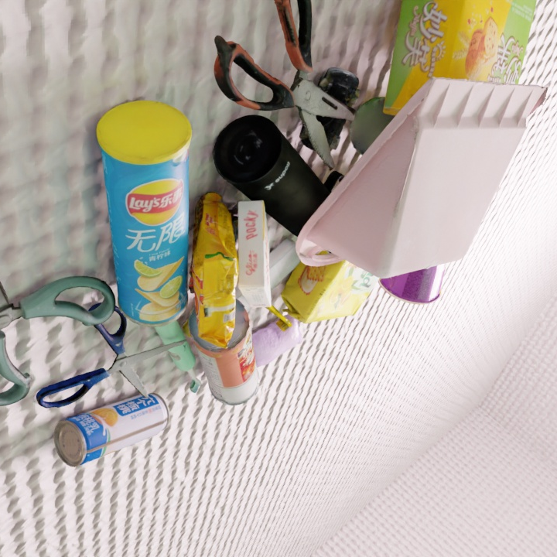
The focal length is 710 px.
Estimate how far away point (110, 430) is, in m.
0.799
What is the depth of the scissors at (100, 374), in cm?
74.7
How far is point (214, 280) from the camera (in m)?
0.660
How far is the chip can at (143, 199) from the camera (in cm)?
61.4
